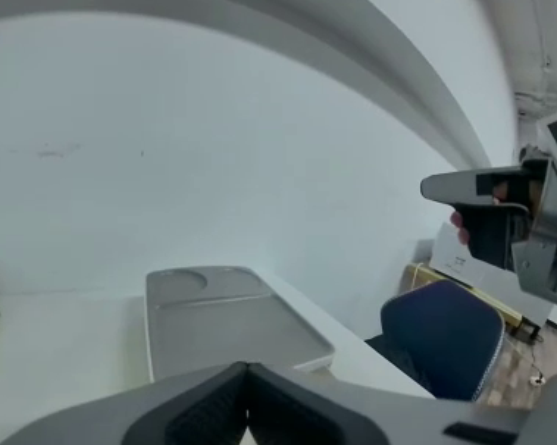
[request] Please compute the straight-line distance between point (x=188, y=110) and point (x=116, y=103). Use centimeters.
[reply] It's about 13.9 cm.
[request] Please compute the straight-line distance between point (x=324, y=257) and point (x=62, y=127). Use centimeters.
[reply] It's about 76.2 cm.
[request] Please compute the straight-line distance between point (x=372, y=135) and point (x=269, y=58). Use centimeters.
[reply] It's about 43.0 cm.
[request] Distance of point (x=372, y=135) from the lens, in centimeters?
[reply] 73.8 cm, roughly.
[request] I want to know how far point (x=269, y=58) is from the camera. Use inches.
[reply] Its depth is about 18.7 in.
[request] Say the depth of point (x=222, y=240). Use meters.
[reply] Maybe 0.513 m.
